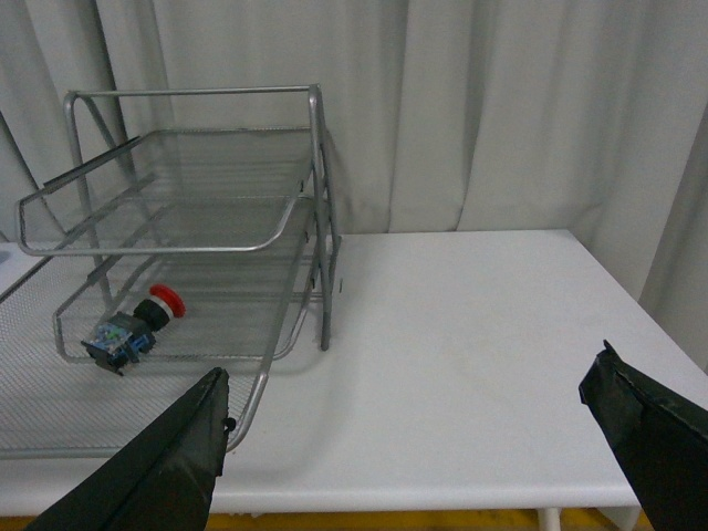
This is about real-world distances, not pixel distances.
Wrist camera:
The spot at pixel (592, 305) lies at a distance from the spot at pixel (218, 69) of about 58cm.
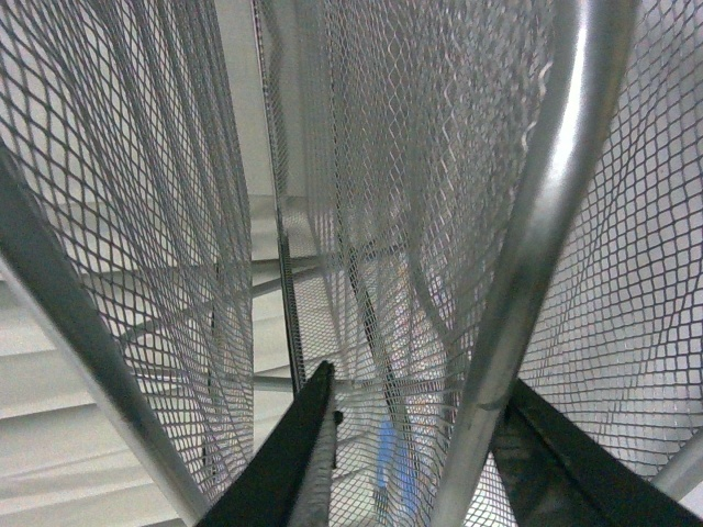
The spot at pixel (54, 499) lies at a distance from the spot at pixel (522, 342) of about 69cm.
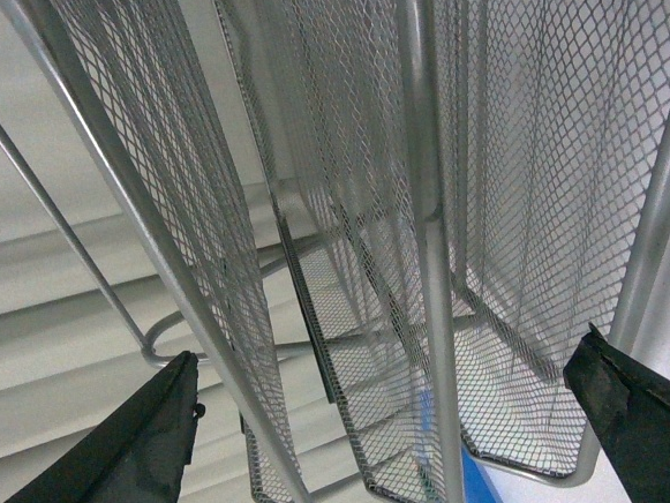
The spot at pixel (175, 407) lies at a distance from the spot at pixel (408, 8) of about 8cm.
